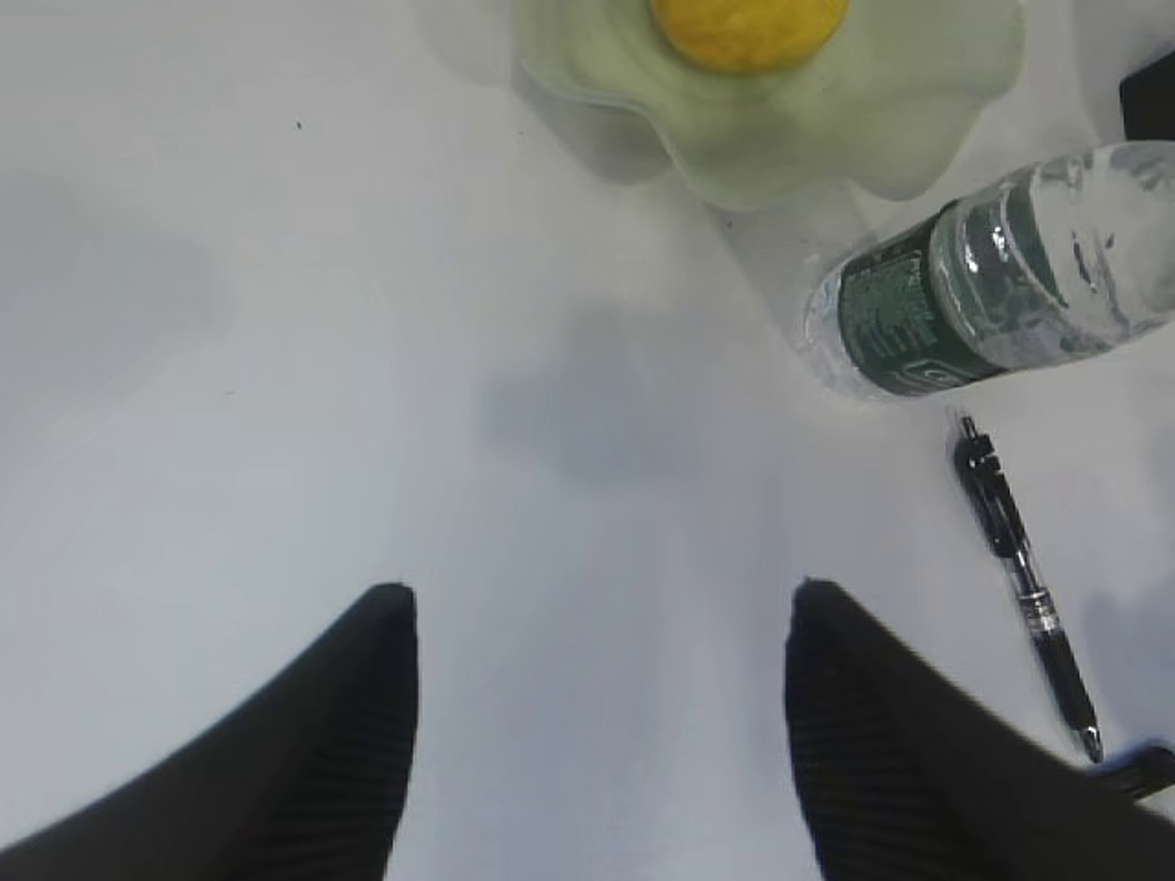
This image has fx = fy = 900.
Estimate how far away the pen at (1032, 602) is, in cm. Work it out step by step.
Real size ≈ 14.6 cm
Edges: (962, 425), (1097, 763)
Size in the image = √((1097 − 962)² + (763 − 425)²) = 364 px
Depth = focal length × real size ÷ size in the image = 900 × 14.6 ÷ 364 = 36.1 cm
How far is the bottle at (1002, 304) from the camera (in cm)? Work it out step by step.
Real size ≈ 5.5 cm
Edges: (975, 194), (1019, 369)
Size in the image = √((1019 − 975)² + (369 − 194)²) = 180 px
Depth = focal length × real size ÷ size in the image = 900 × 5.5 ÷ 180 = 27.5 cm
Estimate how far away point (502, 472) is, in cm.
31.3
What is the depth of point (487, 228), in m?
0.326
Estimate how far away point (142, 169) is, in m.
0.293
